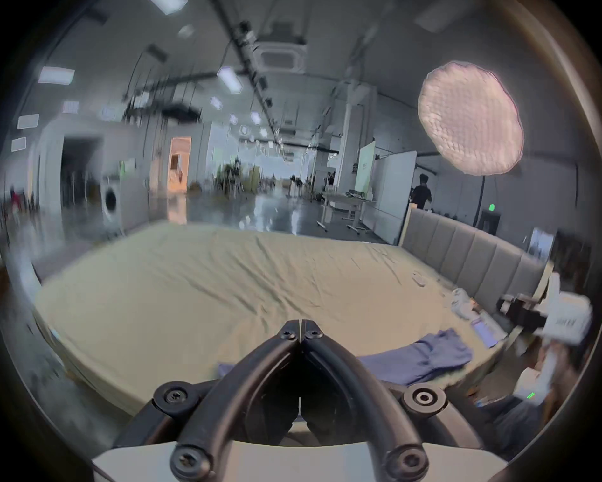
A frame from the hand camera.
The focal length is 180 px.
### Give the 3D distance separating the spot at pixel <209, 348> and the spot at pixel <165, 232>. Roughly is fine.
90 centimetres

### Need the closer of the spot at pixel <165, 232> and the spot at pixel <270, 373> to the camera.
the spot at pixel <270, 373>

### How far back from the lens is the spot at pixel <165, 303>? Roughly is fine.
41 centimetres

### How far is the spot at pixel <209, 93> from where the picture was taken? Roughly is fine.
496 centimetres

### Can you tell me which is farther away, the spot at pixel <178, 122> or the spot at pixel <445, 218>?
the spot at pixel <178, 122>

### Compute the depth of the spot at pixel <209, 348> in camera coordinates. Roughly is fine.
33 centimetres

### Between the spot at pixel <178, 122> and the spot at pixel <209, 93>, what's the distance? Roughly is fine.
170 centimetres

